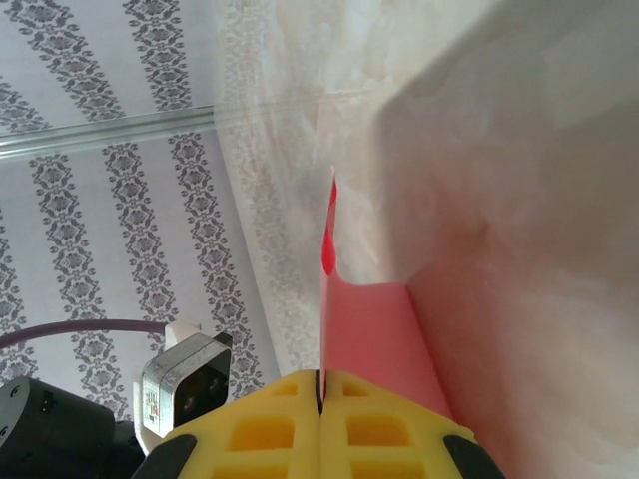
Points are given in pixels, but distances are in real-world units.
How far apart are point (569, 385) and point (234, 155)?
2.004 feet

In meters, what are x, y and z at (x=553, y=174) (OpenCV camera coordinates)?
(0.054, -0.016, 0.089)

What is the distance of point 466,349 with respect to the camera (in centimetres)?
14.0

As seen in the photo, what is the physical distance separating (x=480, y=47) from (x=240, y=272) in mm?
795

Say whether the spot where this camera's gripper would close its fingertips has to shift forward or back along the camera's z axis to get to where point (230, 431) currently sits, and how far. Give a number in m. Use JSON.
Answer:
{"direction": "back", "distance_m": 0.026}

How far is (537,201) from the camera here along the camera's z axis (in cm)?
9.5

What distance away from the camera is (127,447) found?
0.252 meters

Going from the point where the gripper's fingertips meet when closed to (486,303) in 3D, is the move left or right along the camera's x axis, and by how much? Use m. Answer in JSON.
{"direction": "right", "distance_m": 0.052}

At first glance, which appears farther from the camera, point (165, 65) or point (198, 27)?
point (165, 65)

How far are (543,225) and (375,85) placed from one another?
9.0 centimetres

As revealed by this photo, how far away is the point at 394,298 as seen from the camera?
16.9 centimetres

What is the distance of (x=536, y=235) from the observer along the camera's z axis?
0.322ft

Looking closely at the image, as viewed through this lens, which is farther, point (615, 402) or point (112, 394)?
point (112, 394)

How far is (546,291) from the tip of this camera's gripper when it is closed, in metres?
0.062

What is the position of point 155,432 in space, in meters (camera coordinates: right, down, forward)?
(-0.085, 0.097, 0.200)

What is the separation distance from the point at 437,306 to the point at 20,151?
2.968ft

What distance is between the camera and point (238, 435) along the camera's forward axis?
0.069 metres

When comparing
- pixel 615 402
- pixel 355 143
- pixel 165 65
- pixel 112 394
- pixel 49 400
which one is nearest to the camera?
pixel 615 402

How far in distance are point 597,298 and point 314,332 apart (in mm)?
315

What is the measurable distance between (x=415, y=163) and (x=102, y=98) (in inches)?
29.34

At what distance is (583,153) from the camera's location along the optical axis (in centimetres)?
8.1

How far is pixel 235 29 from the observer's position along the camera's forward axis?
0.385 metres

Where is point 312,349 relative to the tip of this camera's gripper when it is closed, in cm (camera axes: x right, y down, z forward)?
(-0.9, 7.7, 32.3)

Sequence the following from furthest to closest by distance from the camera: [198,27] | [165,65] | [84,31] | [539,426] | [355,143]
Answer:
[165,65], [198,27], [84,31], [355,143], [539,426]

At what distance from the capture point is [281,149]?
0.329 metres

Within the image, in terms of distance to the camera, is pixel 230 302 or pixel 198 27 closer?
pixel 198 27

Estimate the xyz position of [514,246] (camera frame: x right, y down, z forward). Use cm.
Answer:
(5.3, 0.1, 10.6)
